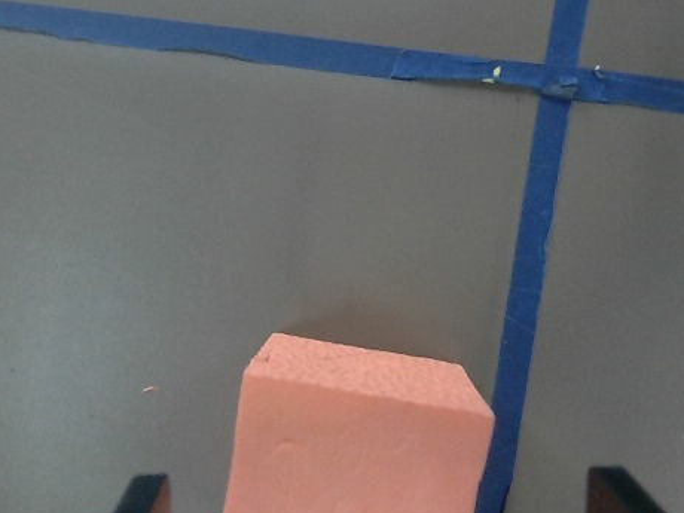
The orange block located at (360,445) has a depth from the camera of 15.4 cm.
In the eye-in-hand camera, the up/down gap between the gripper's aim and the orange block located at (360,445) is 1.2 cm up.
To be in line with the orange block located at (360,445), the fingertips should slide 0.3 cm left.
